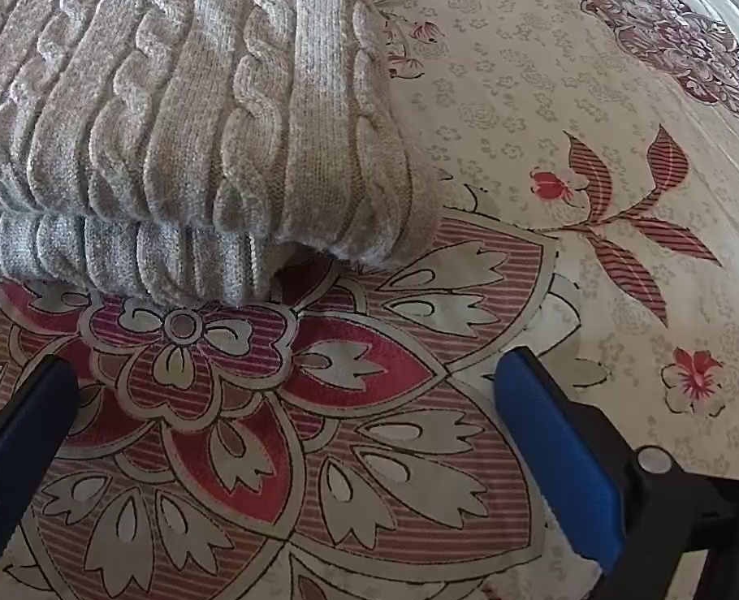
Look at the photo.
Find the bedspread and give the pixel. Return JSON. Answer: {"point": [573, 143]}
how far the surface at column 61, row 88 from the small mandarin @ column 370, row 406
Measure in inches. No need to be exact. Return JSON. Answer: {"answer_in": null}
